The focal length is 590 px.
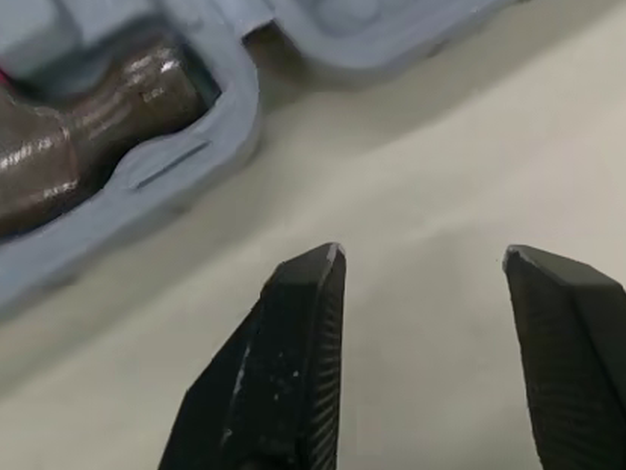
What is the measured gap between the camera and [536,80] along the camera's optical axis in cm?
11.9

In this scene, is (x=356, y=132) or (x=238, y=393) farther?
(x=356, y=132)

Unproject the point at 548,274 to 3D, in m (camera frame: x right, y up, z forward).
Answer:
(0.031, -0.005, 0.076)

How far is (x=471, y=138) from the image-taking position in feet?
0.391

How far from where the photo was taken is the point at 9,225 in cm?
11.0

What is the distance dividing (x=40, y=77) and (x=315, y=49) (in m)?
0.053

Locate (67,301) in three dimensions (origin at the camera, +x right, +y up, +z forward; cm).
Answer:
(-4.8, -1.3, 12.3)

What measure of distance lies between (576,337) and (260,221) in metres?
0.070

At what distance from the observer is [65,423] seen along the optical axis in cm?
12.0

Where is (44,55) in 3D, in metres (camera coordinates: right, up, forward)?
(-0.050, 0.034, 0.117)

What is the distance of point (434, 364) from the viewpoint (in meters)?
0.101

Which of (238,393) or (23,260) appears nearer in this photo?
(238,393)

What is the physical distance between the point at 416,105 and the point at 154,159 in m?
0.053

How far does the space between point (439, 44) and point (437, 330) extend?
57mm

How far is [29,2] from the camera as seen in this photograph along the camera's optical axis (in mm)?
117

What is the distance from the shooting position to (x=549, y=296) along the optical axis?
75 millimetres

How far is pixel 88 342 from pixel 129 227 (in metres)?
0.030

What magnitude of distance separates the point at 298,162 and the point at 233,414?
2.68 inches

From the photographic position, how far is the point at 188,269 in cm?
12.1

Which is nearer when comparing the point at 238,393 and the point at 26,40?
the point at 238,393

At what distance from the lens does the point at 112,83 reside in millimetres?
115
